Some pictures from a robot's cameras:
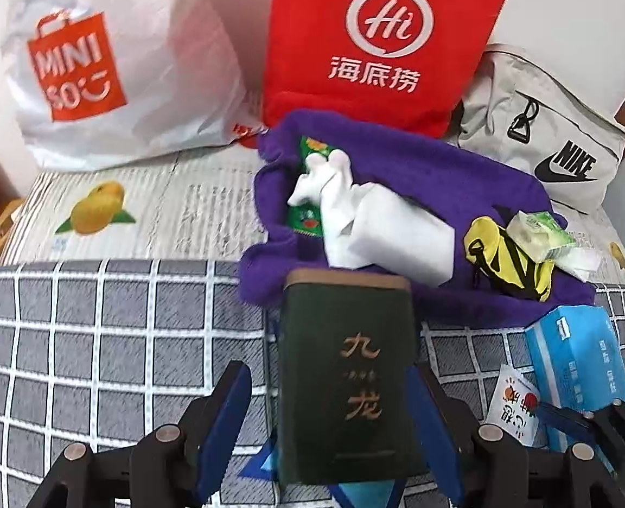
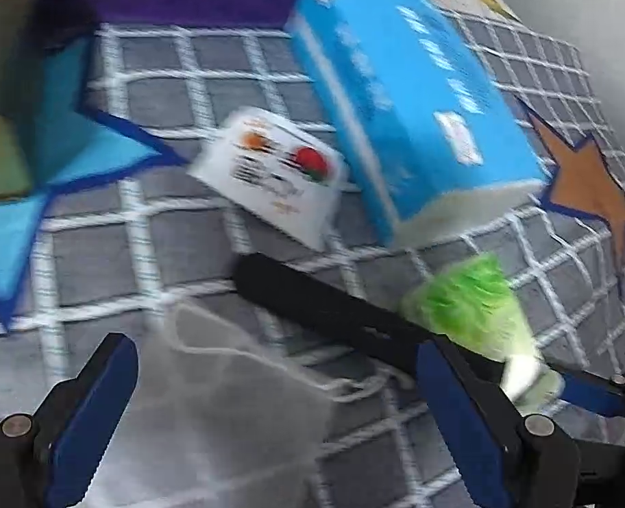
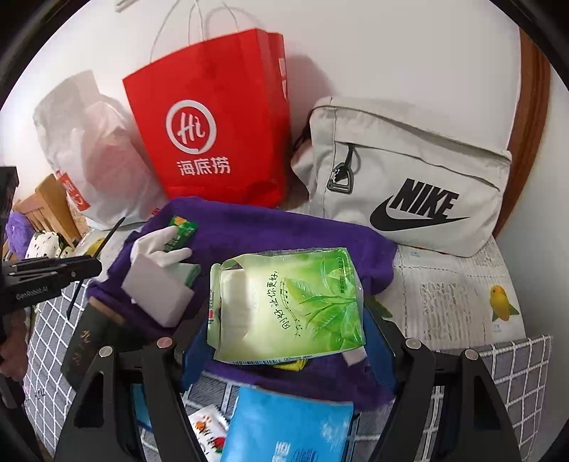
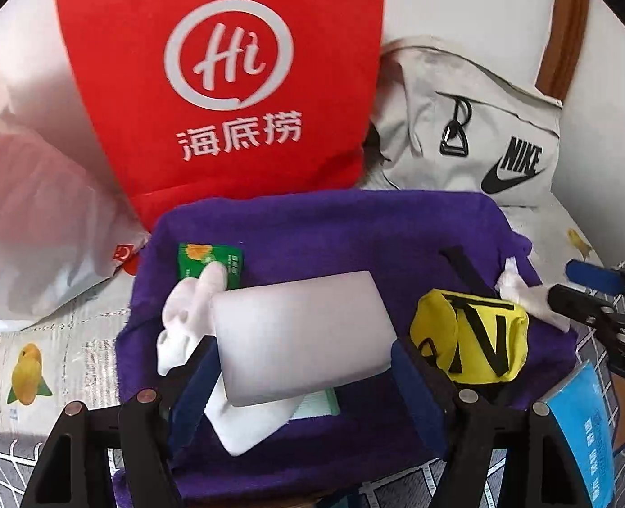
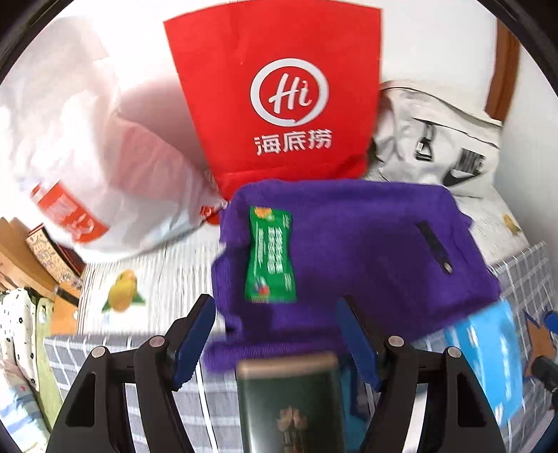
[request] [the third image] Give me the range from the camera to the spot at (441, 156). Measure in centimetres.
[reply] I'd say 21.2 cm.
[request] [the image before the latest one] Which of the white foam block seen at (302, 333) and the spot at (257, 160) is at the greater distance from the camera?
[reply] It's the spot at (257, 160).
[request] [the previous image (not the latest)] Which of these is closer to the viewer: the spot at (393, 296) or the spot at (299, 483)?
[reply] That would be the spot at (299, 483).
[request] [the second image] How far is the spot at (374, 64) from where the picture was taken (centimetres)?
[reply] About 18.1 cm from the camera.
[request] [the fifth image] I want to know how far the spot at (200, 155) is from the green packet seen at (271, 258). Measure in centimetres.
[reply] Approximately 18.4 cm.
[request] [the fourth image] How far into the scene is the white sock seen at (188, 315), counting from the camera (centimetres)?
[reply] That's 14.1 cm.
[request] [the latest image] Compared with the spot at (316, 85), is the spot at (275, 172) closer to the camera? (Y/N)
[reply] N
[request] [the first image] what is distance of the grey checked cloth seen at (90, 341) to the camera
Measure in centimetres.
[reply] I'd say 19.6 cm.
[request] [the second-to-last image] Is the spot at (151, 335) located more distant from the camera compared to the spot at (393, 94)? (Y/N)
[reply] N
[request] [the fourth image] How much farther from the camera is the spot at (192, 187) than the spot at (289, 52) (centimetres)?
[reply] Estimated 6.7 cm.
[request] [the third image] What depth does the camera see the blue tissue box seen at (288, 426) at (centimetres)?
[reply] That's 11.1 cm.
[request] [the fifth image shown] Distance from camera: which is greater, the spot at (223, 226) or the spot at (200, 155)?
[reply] The farther one is the spot at (200, 155).
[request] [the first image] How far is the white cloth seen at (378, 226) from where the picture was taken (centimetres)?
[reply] It's about 23.1 cm away.
